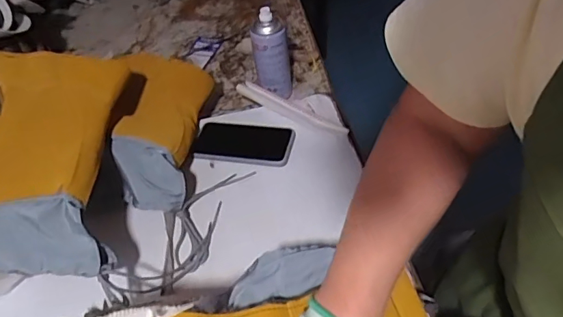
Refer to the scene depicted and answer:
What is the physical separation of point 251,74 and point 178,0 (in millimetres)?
386

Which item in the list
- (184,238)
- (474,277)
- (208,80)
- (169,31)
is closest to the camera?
(474,277)

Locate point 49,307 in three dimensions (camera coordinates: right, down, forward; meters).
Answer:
(-0.302, 0.194, 0.619)

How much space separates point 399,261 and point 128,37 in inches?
40.01

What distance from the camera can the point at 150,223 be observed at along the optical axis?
0.658 meters

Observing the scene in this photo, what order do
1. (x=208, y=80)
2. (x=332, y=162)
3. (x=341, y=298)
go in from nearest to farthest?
1. (x=341, y=298)
2. (x=332, y=162)
3. (x=208, y=80)

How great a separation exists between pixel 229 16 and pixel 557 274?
1.039 m

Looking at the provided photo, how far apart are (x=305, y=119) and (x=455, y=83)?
45.5 cm

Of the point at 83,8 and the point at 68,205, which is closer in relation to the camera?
the point at 68,205

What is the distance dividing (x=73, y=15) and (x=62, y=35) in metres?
0.128

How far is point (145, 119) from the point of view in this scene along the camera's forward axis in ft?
2.498

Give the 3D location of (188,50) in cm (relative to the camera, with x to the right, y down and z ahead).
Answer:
(-21.6, -25.0, 109.7)

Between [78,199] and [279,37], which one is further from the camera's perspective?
[279,37]

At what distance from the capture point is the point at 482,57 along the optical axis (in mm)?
303

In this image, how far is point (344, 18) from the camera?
6.463ft

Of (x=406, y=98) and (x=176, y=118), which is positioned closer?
(x=406, y=98)

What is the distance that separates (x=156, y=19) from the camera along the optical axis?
1.205 metres

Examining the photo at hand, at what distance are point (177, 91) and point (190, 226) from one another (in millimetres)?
252

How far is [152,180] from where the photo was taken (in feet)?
2.116

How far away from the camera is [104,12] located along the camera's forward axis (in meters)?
1.241

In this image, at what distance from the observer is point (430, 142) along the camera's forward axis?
381 mm

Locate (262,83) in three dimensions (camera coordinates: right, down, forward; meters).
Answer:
(-0.035, -0.142, 0.892)

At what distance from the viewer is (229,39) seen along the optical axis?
3.586ft
